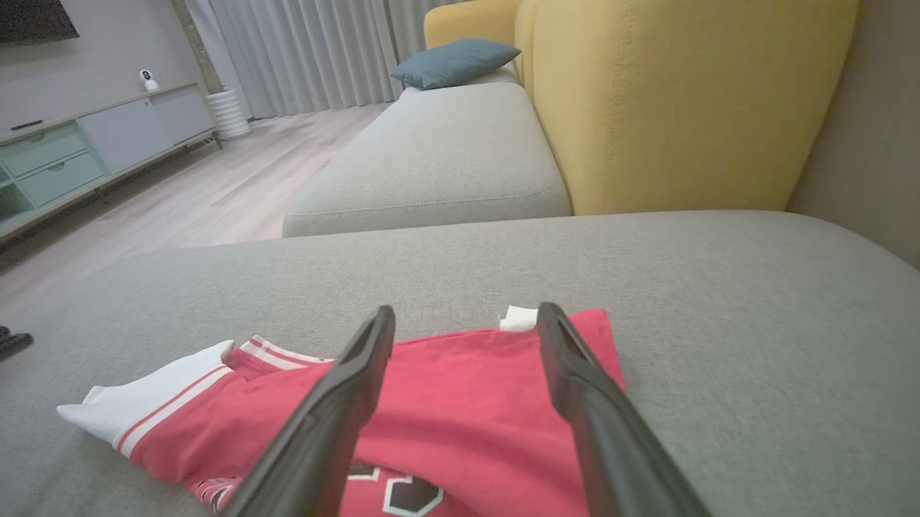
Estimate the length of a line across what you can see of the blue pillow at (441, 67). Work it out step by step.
Physical size ~ 52.3 cm
Opposite edges: (400, 80), (510, 46)
Apparent size = sqrt((510 - 400)**2 + (80 - 46)**2) = 115 px
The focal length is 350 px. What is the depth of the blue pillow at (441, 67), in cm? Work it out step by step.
Distance = focal length * physical size / apparent size = 350 * 52.3 / 115 = 159.2 cm
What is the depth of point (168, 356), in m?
0.32
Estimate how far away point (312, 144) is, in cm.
249.8
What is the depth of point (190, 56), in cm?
276.5
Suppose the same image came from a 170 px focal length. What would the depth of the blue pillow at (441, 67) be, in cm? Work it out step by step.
Distance = focal length * physical size / apparent size = 170 * 52.3 / 115 = 77.3 cm
